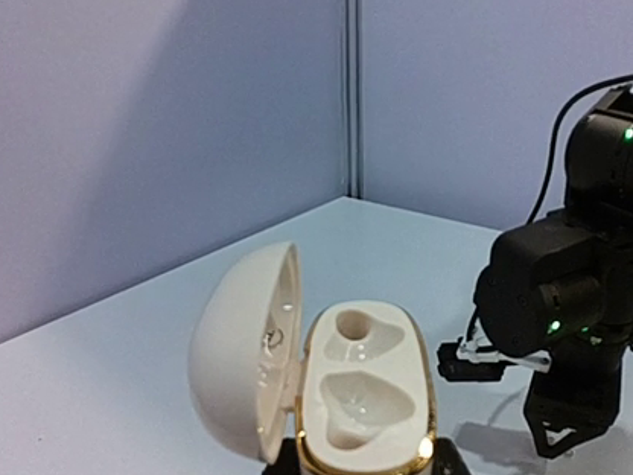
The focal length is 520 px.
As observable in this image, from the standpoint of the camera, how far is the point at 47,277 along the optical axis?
0.625 m

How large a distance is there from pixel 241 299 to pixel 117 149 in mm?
648

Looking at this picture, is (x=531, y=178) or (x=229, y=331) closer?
(x=229, y=331)

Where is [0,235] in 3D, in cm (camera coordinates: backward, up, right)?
(-55.9, -0.4, -38.7)

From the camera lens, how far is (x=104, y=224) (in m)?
0.676

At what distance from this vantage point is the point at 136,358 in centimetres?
56.3

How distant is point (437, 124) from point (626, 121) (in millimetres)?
694

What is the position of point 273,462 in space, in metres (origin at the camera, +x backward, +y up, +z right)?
(-0.081, -0.037, -0.008)

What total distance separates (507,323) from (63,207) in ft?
1.840

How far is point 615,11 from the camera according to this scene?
663 mm

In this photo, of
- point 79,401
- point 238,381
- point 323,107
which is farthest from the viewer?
point 323,107

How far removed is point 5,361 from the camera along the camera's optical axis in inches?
21.35

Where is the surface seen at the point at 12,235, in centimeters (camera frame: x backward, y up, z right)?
(-57.2, -0.4, -37.7)

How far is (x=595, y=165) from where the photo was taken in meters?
0.272

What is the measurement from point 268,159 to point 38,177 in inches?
16.56

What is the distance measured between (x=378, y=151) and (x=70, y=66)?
0.648 m

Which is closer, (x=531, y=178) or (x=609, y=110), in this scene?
(x=609, y=110)

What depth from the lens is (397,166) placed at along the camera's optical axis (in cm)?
103.2

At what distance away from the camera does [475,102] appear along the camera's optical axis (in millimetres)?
877

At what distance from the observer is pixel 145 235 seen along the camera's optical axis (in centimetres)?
73.6

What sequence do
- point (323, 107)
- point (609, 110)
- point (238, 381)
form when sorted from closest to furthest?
point (238, 381)
point (609, 110)
point (323, 107)

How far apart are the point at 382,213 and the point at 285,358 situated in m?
0.879

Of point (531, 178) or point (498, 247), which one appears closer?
point (498, 247)
